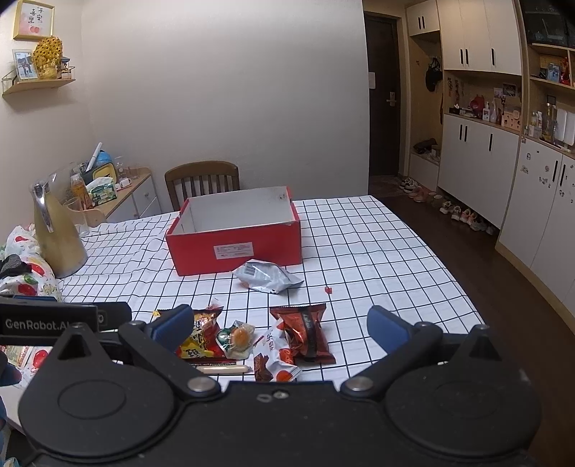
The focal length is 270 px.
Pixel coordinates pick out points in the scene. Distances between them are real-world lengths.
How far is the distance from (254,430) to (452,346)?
0.073 meters

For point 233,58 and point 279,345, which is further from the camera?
point 233,58

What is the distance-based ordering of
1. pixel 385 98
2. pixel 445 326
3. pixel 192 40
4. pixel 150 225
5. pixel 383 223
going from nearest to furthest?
pixel 445 326, pixel 383 223, pixel 150 225, pixel 192 40, pixel 385 98

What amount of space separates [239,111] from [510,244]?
2155 mm

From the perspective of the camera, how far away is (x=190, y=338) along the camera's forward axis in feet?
1.155

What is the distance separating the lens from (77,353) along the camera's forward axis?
0.217 ft

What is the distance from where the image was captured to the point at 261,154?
141.9 centimetres

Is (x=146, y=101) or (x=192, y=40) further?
(x=146, y=101)

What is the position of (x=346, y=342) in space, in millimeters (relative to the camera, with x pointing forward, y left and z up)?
(395, -102, -154)

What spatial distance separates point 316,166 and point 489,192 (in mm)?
1561

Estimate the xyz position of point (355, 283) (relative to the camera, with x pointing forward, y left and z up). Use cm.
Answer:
(51.1, -14.6, -7.7)

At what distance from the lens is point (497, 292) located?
4.413 ft

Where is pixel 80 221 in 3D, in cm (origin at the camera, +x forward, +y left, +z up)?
(79.2, 75.3, 8.7)

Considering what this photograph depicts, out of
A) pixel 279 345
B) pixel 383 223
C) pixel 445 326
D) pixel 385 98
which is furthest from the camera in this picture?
pixel 385 98

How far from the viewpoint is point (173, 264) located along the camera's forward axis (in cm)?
61.3

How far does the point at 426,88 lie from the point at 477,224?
1759 millimetres

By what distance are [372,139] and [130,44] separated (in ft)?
9.138

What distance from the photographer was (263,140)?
137.9 cm

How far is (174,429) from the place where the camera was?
41 mm

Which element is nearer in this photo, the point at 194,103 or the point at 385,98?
the point at 194,103

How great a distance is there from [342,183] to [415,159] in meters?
1.887

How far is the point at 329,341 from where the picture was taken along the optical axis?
0.401 meters

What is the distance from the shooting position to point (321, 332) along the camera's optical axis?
0.366 meters
